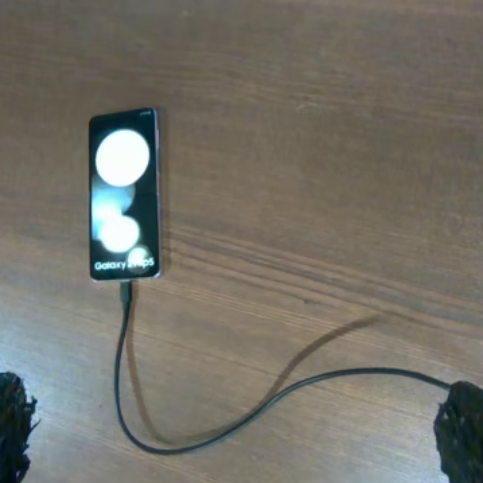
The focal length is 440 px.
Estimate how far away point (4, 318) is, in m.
0.429
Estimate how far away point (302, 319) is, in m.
0.372
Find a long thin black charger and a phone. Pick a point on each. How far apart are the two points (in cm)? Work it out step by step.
Long thin black charger: at (384, 370), depth ≈ 35.3 cm
Phone: at (124, 132), depth ≈ 42.5 cm
Gap across the image ≈ 31.1 cm
Depth gap = 42.5 - 35.3 = 7.2 cm
Total distance = √(gap across the image² + depth gap²) = √(31.1² + 7.2²) = 31.9 cm
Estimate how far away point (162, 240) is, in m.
0.408
